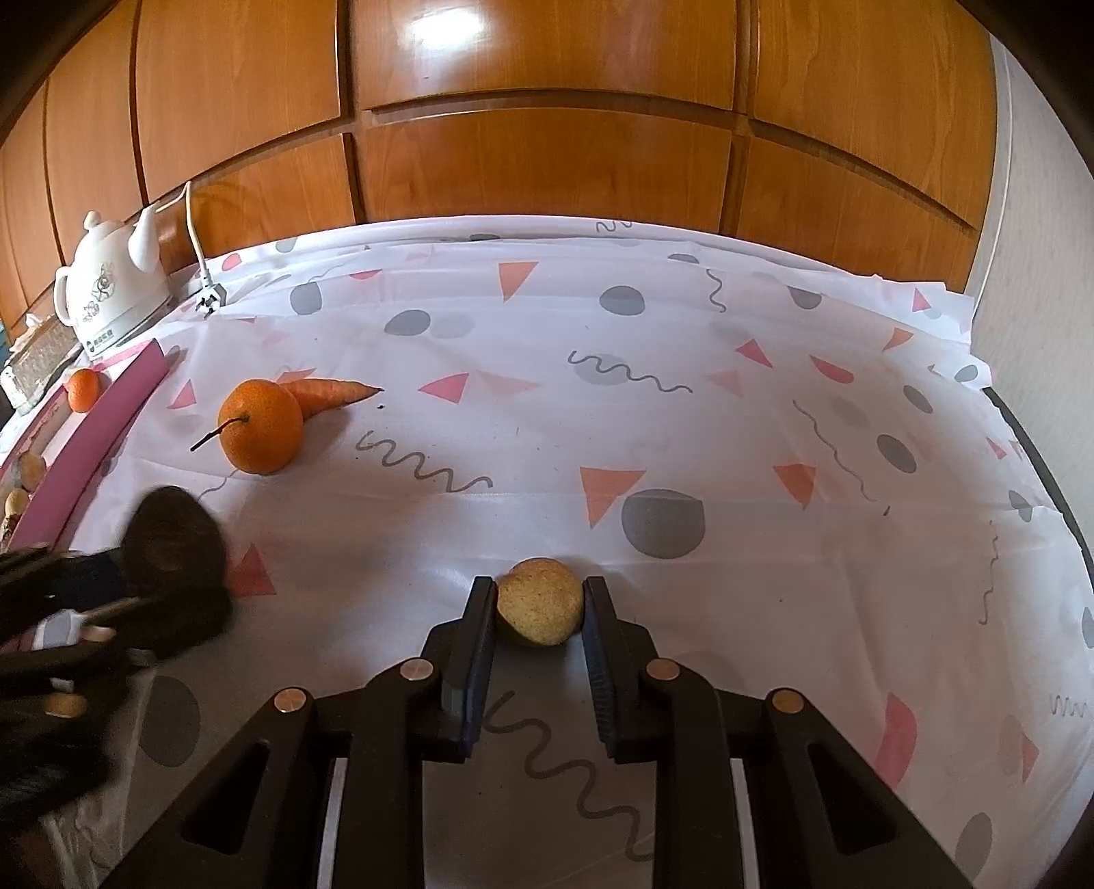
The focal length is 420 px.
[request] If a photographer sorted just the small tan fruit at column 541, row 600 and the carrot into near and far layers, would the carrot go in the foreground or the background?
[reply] the background
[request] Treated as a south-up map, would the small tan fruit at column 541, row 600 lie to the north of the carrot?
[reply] yes
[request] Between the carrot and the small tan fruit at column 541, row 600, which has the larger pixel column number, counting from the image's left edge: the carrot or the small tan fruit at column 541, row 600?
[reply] the small tan fruit
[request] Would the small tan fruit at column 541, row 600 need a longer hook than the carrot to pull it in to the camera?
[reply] no
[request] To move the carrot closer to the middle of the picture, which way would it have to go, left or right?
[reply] right
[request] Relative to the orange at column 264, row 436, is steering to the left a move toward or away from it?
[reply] toward
